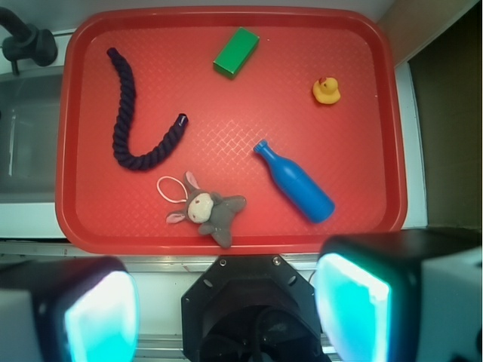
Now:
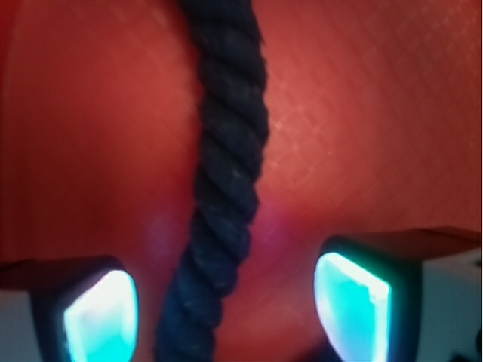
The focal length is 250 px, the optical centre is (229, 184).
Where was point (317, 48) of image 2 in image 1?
[150, 73]
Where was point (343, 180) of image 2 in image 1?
[161, 102]
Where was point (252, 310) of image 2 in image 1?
[139, 138]
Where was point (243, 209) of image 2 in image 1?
[128, 104]
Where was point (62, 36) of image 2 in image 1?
[93, 80]
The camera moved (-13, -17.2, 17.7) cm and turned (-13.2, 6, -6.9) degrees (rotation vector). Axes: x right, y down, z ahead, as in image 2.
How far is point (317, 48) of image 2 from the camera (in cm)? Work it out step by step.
Same point in image 1: (150, 73)
Lens distortion: small
Corrected for the turn = (150, 73) rotated by (13.2, -6, 6.9) degrees = (126, -25)
Parallax in x = 126 - 317 = -191 px
Pixels from centre = 126 - 229 = -103 px
Depth = (focal length · move right - pixels from centre · move ahead) / parallax = (250 · (-13) - (-103) · 17.7) / (-191) = (-3250 - (-1823.1)) / (-191) = -1426.9 / (-191) = 7.5 cm
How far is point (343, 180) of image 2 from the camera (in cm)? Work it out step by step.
Same point in image 1: (161, 102)
Lens distortion: small
Corrected for the turn = (161, 102) rotated by (13.2, -6, 6.9) degrees = (138, 16)
Parallax in x = 138 - 343 = -205 px
Pixels from centre = 138 - 229 = -91 px
Depth = (focal length · move right - pixels from centre · move ahead) / parallax = (250 · (-13) - (-91) · 17.7) / (-205) = (-3250 - (-1610.7)) / (-205) = -1639.3 / (-205) = 8.0 cm
